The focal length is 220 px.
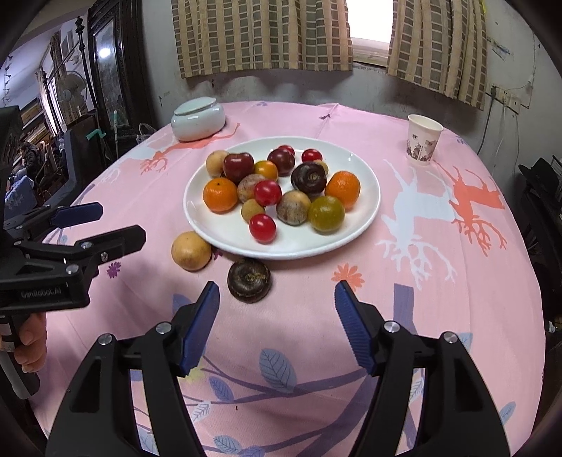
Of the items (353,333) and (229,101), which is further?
(229,101)

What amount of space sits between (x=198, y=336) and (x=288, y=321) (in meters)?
0.118

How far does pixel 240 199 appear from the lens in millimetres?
264

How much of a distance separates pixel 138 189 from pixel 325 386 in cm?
41.4

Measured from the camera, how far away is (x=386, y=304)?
0.181m

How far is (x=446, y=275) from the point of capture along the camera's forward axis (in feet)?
0.611

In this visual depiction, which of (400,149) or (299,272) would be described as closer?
(299,272)

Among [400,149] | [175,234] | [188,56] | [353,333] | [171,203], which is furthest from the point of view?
[188,56]

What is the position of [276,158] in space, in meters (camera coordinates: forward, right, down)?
(0.298, -0.003, -0.101)

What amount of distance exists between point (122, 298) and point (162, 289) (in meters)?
0.061

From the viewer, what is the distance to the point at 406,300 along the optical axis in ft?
0.592

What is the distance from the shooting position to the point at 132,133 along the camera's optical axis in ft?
3.736

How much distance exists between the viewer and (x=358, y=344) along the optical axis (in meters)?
0.078

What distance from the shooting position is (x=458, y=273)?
18.4cm

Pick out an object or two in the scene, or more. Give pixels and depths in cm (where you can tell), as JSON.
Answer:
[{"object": "white plate", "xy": [365, 211]}, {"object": "tan round fruit", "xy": [190, 250], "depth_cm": 21.0}, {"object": "paper cup", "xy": [423, 144], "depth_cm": 30.3}, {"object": "dark brown fruit", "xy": [249, 280], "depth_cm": 19.5}, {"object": "pale lidded ceramic jar", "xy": [198, 119], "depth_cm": 42.1}]

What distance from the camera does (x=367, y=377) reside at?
5.47 inches

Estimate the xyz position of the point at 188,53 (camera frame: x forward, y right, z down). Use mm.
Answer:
(823, -496, -975)

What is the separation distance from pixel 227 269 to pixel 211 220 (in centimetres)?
7.2
